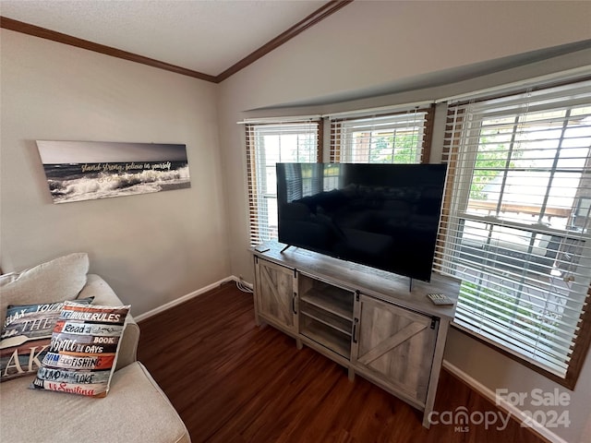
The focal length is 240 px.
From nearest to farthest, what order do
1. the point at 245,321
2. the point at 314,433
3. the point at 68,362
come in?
1. the point at 68,362
2. the point at 314,433
3. the point at 245,321

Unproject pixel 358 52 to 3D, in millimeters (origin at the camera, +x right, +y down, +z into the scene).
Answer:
(416, -1115, 1553)

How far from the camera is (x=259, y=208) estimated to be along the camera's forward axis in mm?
2783

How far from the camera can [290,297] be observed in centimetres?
203

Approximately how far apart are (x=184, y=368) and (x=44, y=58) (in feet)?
8.35

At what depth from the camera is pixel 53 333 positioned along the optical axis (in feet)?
4.17

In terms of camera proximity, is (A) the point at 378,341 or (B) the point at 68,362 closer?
(B) the point at 68,362

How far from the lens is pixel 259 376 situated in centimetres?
184

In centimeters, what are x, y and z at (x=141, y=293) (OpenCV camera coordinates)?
(-160, 74, 245)

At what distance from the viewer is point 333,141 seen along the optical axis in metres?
2.20

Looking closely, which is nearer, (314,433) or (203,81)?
(314,433)

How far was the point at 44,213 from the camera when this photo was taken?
1.83m

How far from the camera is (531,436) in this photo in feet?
4.72

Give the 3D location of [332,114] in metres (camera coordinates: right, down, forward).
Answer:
(0.33, -0.94, 2.09)

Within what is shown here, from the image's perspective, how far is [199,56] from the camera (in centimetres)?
218

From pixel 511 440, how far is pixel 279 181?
2.31 meters

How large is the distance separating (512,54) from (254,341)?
2594 mm

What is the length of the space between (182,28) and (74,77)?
0.94 meters

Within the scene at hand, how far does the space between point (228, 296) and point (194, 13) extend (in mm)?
2689

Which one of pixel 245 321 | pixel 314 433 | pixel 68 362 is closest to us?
pixel 68 362

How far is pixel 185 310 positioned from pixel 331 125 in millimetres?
2497

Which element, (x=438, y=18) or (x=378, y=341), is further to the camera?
(x=378, y=341)

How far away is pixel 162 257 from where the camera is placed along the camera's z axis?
256 cm
